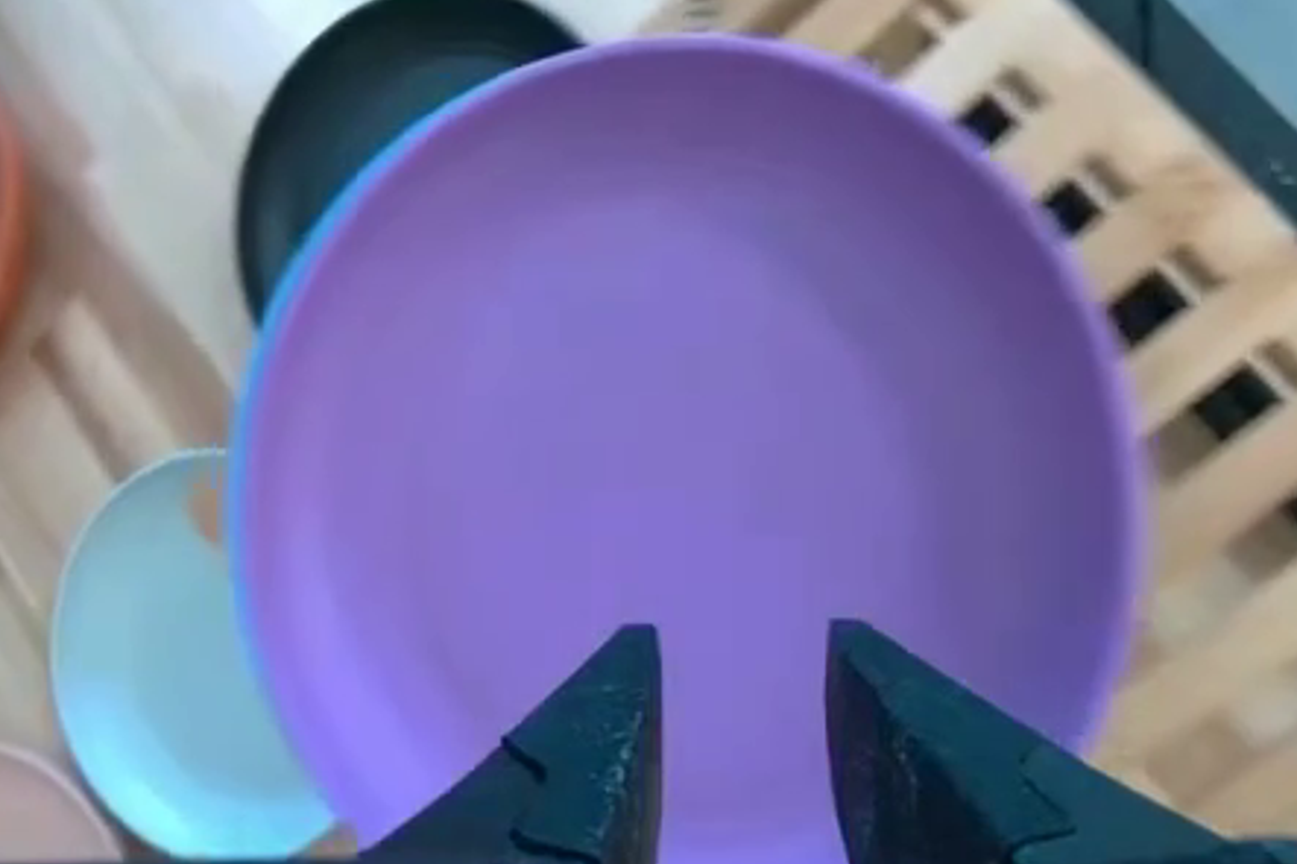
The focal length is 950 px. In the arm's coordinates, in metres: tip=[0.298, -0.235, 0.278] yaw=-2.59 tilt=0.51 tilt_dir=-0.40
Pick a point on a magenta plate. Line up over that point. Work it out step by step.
Magenta plate: pixel (686, 385)
Where the gripper would land: (855, 606)
Offset right in the image: about -0.039 m
Offset up in the image: about 0.052 m
Image right, in the arm's axes = (cos(yaw), sin(yaw)) = (cos(-2.59), sin(-2.59)) = (-0.852, -0.524)
Image up, in the arm's axes = (-sin(yaw), cos(yaw)) = (0.524, -0.852)
Move = offset right * image right + offset up * image up = -0.039 * (-0.852, -0.524) + 0.052 * (0.524, -0.852) = (0.060, -0.024) m
Target = tip + move = (0.298, -0.235) + (0.060, -0.024) = (0.358, -0.259) m
Length of the move = sqrt(0.060^2 + (-0.024)^2) = 0.065 m
Lined up before moving (within 0.02 m)? 0.065 >= 0.02, so no
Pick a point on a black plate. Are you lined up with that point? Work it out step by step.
Black plate: pixel (434, 36)
Where the gripper would land: (855, 606)
Offset right in the image: about -0.197 m
Offset up in the image: about 0.241 m
Image right, in the arm's axes = (cos(yaw), sin(yaw)) = (cos(-2.59), sin(-2.59)) = (-0.852, -0.524)
Image up, in the arm's axes = (-sin(yaw), cos(yaw)) = (0.524, -0.852)
Move = offset right * image right + offset up * image up = -0.197 * (-0.852, -0.524) + 0.241 * (0.524, -0.852) = (0.294, -0.102) m
Target = tip + move = (0.298, -0.235) + (0.294, -0.102) = (0.592, -0.337) m
Length of the move = sqrt(0.294^2 + (-0.102)^2) = 0.311 m
Lined up (within 0.02 m)? 0.311 >= 0.02, so no
